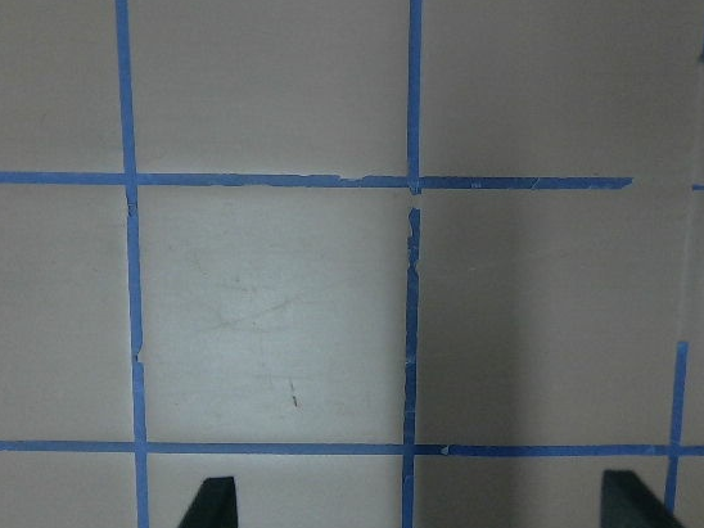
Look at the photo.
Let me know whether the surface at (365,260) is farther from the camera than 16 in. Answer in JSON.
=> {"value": true}
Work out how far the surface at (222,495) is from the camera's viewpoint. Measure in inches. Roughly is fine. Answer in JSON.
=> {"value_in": 5}
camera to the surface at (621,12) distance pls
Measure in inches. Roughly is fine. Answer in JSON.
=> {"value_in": 19}
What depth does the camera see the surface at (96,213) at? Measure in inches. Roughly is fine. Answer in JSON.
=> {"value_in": 20}
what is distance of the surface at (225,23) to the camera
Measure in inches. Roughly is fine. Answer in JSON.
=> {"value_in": 19}
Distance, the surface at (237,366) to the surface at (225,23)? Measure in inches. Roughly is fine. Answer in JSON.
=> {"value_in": 11}
